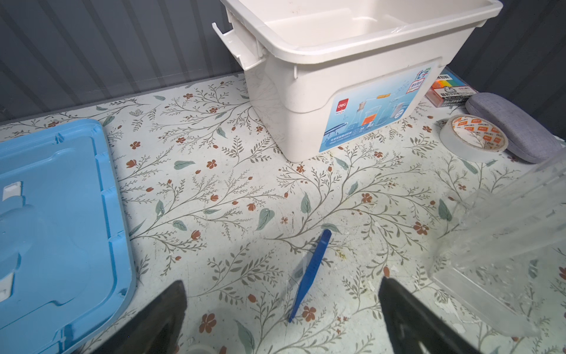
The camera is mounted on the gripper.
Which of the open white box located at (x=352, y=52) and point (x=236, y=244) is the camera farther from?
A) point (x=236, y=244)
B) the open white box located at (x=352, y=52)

A)

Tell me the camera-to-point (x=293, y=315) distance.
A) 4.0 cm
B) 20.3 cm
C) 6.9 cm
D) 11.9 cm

B)

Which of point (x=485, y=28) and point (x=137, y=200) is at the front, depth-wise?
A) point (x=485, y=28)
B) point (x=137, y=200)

B)

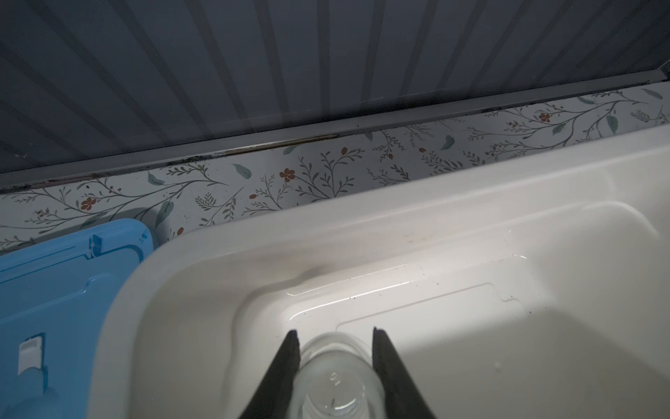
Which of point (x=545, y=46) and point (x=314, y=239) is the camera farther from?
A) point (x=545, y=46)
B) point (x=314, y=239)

A)

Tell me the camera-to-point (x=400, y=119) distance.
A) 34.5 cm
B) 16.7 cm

A)

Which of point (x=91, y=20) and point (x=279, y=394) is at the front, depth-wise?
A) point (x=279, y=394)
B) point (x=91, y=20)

A)

